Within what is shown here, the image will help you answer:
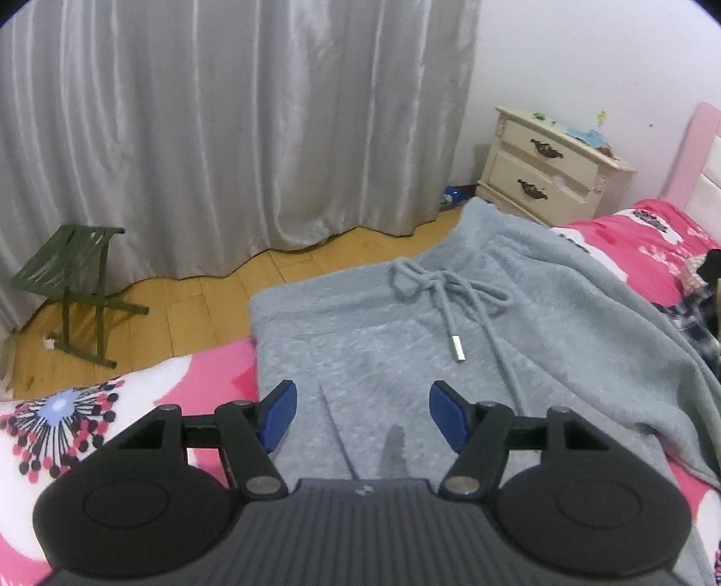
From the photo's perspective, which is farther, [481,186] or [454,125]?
[481,186]

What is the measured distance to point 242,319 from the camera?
3.024 ft

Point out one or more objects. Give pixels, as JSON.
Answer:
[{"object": "bed", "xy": [149, 392]}]

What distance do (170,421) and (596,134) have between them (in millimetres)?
1499

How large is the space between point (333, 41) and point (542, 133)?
0.828 m

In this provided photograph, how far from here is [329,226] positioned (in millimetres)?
1213

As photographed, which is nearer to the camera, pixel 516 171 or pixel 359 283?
pixel 359 283

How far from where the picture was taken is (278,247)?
44.94 inches

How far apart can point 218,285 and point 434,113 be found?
3.179ft

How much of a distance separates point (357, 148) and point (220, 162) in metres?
0.482

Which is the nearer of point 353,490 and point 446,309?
point 353,490

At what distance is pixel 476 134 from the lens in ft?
4.271

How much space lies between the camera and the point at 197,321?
0.899 meters

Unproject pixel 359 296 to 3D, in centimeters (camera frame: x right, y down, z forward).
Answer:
(-0.1, -0.8, 25.1)

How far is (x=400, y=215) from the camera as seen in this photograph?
1253 mm

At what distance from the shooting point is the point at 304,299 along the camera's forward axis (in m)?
0.247

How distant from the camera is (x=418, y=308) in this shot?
262 mm

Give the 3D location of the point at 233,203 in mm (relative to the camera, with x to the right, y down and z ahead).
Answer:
(-394, -321, 947)
